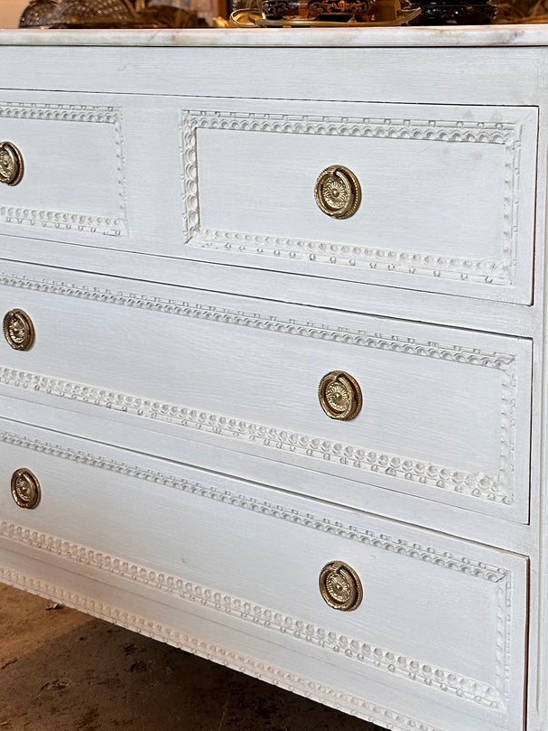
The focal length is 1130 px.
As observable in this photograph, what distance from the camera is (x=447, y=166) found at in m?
1.17

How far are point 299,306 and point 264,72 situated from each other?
0.92ft

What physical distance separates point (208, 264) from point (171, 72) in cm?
25

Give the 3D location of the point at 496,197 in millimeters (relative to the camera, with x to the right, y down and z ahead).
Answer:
(230, -173, 1140)

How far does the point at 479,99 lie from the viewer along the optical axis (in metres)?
1.12

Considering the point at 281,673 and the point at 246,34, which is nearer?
the point at 246,34

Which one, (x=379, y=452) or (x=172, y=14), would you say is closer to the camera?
(x=379, y=452)

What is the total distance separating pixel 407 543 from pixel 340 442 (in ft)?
0.47

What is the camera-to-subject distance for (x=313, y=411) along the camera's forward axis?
1.39 metres

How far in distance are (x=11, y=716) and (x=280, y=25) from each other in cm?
123

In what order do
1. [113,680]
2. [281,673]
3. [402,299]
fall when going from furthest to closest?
1. [113,680]
2. [281,673]
3. [402,299]

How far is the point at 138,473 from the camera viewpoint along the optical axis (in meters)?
1.63

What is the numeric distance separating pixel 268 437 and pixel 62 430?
0.41 metres

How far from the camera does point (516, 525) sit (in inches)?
48.2

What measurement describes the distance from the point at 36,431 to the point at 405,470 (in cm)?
68

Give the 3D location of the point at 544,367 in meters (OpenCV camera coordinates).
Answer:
(0.28, 0.00, 1.15)

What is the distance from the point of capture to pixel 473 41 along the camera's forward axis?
109 centimetres

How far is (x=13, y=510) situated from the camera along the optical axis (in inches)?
72.1

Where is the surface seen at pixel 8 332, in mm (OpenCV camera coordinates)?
(-400, -53, 1736)

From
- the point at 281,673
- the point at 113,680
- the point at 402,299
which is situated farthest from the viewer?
the point at 113,680

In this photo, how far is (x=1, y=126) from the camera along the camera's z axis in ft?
5.40

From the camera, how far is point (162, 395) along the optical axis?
1.56 metres
